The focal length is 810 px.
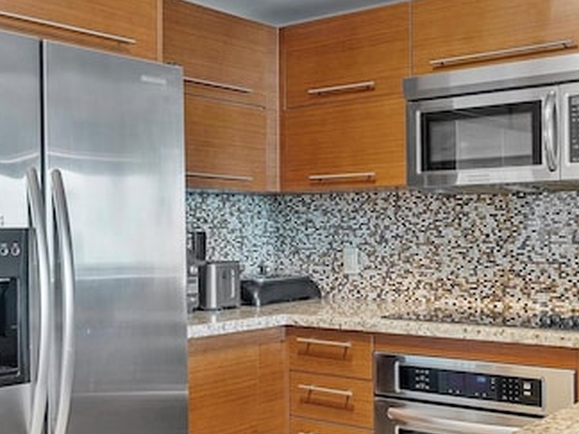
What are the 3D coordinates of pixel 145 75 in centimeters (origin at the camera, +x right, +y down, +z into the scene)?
(-42, -42, 242)

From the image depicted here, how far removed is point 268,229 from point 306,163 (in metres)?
0.59

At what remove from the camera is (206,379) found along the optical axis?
111 inches

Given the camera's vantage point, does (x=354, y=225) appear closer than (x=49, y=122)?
No

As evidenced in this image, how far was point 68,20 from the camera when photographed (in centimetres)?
242

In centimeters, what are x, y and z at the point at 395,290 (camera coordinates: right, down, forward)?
(47, 32, 356)

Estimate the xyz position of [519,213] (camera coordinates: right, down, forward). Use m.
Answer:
(0.93, -0.01, 3.21)

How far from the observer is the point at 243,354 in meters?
2.97

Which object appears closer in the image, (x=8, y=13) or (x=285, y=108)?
(x=8, y=13)

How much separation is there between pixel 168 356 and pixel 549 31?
1.70m

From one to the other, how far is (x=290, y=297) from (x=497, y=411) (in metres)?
1.19

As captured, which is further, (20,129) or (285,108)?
(285,108)

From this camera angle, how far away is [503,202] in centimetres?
325

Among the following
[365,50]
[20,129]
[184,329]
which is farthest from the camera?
[365,50]

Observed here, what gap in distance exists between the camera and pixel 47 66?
2168 mm

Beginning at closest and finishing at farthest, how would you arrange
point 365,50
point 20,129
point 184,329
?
point 20,129 < point 184,329 < point 365,50

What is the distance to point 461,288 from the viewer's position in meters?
3.36

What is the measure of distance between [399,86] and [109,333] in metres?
1.54

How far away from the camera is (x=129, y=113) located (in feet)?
7.75

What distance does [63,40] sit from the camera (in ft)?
7.94

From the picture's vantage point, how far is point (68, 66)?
2220 millimetres

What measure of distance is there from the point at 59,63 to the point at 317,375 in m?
1.50

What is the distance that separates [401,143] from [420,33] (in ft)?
1.42
